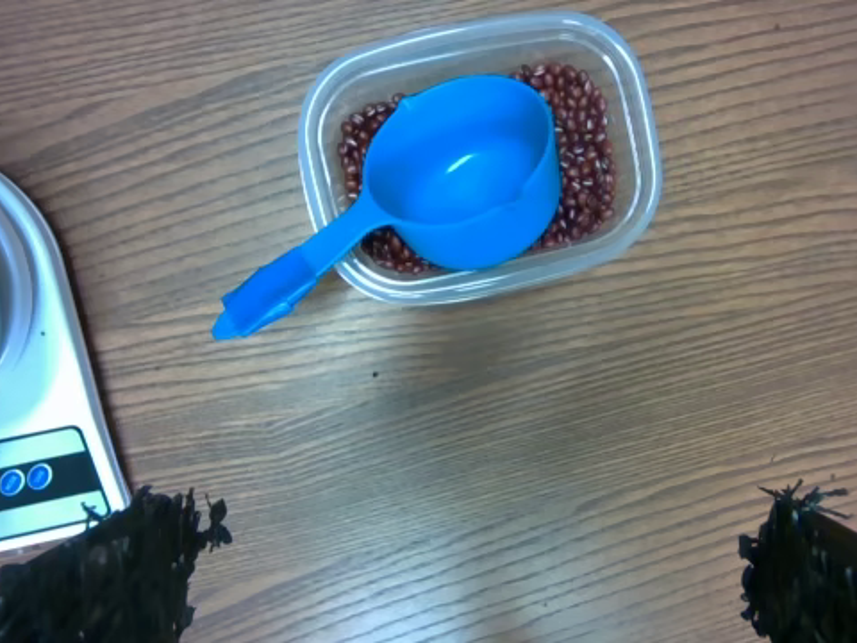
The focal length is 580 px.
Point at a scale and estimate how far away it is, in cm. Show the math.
Position in the image: (16, 470)
Endpoints: (22, 193), (22, 547)
Size in pixels = 547 - 193 = 354 px
Physical size ≈ 19.0 cm
Depth = focal length × physical size / size in pixels = 580 × 19.0 / 354 = 31.1 cm
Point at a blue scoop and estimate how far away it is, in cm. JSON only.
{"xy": [461, 161], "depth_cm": 30.1}
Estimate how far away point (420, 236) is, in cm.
24.0
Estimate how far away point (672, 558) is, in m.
0.363
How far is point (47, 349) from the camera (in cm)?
29.6
